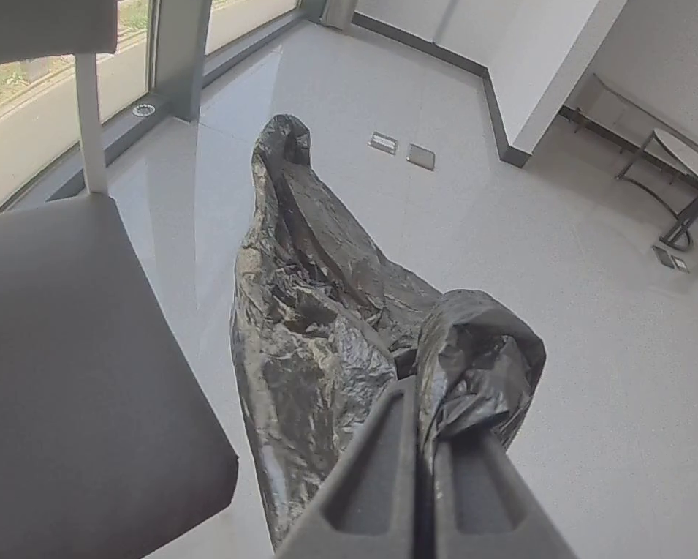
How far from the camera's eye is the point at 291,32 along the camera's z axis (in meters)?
1.926

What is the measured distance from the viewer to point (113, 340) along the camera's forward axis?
32.8 cm

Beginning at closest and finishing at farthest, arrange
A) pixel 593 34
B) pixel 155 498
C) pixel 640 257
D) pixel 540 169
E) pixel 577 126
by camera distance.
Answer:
pixel 155 498 < pixel 593 34 < pixel 640 257 < pixel 540 169 < pixel 577 126

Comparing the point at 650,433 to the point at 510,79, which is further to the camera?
the point at 510,79

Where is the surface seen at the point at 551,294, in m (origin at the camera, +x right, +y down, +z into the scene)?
(0.684, 0.075, 1.192)

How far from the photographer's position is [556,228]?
144.4 cm

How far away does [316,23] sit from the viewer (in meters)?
2.145

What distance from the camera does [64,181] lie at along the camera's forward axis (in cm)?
84.2

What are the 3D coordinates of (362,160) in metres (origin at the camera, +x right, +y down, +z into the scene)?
(0.043, -0.436, 1.356)

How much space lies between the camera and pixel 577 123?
2.374 meters

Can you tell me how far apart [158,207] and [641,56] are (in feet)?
9.852

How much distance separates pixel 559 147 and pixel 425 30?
130.0cm

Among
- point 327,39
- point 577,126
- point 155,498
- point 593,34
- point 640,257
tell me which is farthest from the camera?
point 577,126

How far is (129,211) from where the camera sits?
0.935 meters

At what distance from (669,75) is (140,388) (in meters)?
3.280

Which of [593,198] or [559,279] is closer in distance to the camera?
[559,279]

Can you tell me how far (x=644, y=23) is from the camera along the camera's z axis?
166.2 centimetres

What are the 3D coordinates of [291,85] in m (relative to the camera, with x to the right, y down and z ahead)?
(-0.279, -0.844, 1.545)

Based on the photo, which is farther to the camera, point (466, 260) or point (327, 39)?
point (327, 39)

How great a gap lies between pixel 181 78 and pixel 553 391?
1.466 metres

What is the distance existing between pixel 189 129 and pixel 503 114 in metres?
1.592

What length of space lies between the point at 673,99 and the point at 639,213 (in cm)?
118.3

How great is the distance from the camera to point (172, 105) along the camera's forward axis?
1.158 meters
